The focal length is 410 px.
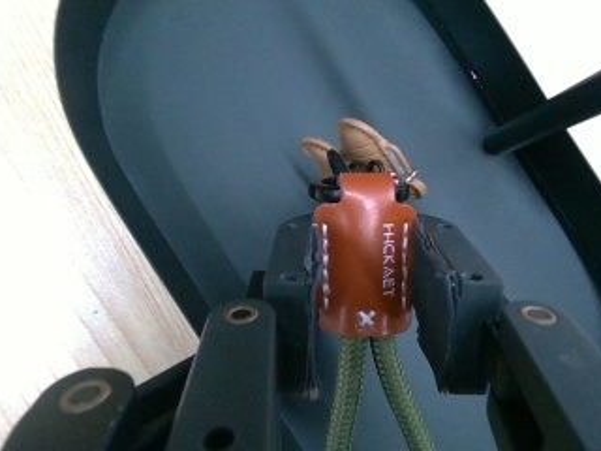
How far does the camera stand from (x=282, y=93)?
0.576 ft

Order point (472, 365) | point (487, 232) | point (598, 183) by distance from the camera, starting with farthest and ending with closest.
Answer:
point (487, 232) → point (598, 183) → point (472, 365)

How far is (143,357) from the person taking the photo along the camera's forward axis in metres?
0.168

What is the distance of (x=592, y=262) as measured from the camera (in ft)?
0.546

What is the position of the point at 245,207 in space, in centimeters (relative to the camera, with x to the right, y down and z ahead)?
(-2.3, -0.7, 17.2)

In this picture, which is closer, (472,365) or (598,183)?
(472,365)

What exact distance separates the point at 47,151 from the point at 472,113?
0.587 ft

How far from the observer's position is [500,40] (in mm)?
149

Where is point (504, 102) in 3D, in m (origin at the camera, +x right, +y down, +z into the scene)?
(0.085, -0.051, 0.164)

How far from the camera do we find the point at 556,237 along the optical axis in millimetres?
172

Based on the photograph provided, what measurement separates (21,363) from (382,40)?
19.9 centimetres

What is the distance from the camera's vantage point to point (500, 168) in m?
0.174

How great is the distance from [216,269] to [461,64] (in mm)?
137

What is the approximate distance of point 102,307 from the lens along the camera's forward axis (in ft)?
0.555

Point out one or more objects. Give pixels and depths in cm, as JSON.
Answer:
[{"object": "dark oval tray", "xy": [215, 121], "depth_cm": 17.4}, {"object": "brown leather key fob", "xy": [365, 254], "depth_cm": 8.0}]

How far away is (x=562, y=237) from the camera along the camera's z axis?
17.2 centimetres

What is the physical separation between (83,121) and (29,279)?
0.218 feet

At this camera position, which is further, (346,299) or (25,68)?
(25,68)
